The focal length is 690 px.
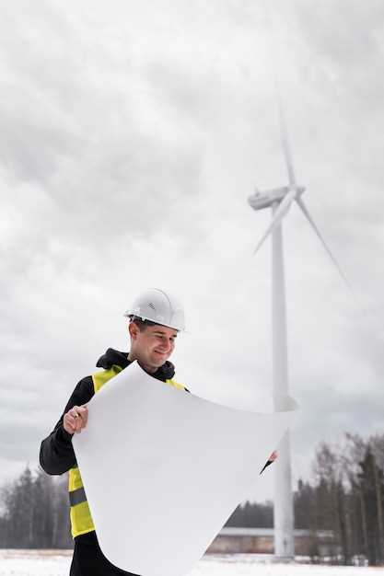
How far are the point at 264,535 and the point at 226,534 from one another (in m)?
4.18

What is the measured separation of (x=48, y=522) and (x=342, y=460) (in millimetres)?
24550

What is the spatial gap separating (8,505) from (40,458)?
61348 mm

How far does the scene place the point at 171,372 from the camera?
3.30 metres

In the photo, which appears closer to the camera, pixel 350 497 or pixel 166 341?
pixel 166 341

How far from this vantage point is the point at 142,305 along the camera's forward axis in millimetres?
3129

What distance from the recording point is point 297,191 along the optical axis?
3625 centimetres

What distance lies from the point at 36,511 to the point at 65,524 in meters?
4.27

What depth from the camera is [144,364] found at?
3.17 meters

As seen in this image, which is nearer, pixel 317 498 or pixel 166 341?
pixel 166 341

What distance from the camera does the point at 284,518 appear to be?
32906 millimetres

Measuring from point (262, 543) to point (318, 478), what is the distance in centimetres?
1194

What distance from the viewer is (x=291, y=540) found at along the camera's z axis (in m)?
33.2

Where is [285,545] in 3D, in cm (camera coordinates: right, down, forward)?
(446, 1234, 3306)

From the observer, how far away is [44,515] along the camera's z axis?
5584cm

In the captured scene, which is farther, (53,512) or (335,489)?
(53,512)

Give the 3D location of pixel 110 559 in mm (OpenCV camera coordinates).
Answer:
(-296, 983, 2492)

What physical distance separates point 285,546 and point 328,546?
11.1 m

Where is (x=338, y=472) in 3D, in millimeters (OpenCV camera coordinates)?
(9797, 12354, 46156)

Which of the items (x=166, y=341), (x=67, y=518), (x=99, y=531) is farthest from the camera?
(x=67, y=518)

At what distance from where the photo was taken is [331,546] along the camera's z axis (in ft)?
136

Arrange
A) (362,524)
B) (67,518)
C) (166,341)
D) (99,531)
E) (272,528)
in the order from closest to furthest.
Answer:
1. (99,531)
2. (166,341)
3. (362,524)
4. (67,518)
5. (272,528)

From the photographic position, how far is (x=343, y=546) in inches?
1572
